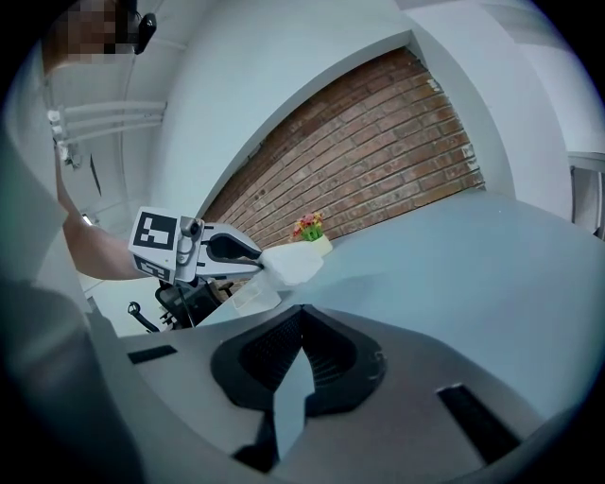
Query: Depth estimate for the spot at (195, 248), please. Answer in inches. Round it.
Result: 7in
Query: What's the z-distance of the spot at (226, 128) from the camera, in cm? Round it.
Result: 64cm
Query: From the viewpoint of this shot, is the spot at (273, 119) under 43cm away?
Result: No
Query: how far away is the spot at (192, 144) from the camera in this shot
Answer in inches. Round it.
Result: 33in
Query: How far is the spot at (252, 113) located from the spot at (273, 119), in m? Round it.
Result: 0.12m
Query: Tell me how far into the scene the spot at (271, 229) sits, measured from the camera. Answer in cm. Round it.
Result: 94cm
